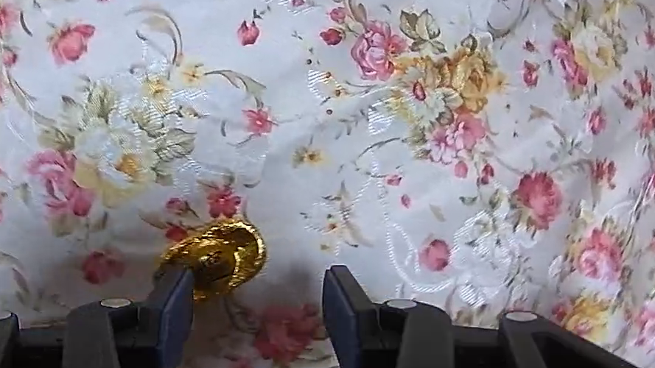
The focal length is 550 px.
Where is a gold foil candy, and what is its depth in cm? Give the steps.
Position in the image: (223, 254)
Opposite edges: (198, 230), (233, 288)
Size in the image = √((233 - 198)² + (288 - 230)²) = 68 px
True size ≈ 2.4 cm
Depth = focal length · true size / size in the image = 550 · 2.4 / 68 = 19.4 cm
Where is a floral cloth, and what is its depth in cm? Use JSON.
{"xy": [125, 15], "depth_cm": 19.4}
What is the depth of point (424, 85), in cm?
21.7
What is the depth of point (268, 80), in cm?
20.2
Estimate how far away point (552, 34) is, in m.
0.232
